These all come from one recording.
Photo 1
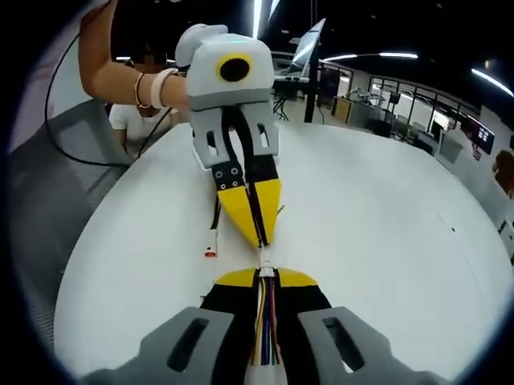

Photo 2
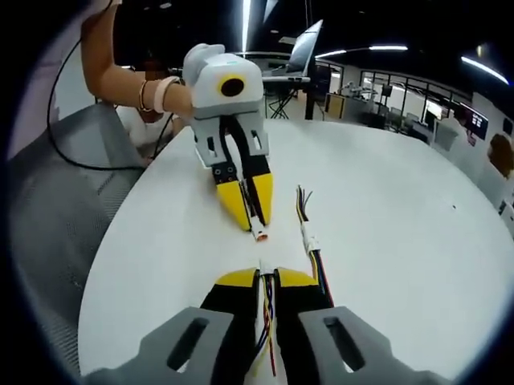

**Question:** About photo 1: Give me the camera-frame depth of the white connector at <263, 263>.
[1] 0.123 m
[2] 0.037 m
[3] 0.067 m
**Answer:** 1

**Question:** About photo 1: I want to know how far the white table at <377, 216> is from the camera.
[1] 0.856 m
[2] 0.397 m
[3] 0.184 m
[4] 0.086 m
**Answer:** 3

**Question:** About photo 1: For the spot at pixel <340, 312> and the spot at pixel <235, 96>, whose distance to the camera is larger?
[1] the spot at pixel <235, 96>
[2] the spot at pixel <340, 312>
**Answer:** 1

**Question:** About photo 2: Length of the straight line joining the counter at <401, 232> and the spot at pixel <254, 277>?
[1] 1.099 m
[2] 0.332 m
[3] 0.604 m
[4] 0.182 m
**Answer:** 4

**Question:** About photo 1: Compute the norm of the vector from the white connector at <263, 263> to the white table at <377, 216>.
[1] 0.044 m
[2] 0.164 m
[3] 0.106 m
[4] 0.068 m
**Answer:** 2

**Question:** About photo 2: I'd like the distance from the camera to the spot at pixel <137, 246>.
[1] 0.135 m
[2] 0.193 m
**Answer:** 1

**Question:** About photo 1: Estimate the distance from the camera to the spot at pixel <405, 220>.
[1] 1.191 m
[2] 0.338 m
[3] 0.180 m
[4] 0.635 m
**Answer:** 3

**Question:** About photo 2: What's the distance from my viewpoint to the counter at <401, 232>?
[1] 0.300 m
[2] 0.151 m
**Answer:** 2

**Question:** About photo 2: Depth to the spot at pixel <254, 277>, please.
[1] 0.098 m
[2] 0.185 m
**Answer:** 1

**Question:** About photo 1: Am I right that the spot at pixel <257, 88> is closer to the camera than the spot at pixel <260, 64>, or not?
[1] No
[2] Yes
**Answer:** 1

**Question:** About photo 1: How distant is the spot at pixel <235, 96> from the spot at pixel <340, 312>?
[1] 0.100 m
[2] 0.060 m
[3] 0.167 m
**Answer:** 3

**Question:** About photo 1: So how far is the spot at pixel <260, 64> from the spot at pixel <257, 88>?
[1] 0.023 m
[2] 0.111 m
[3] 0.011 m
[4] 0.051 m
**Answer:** 1

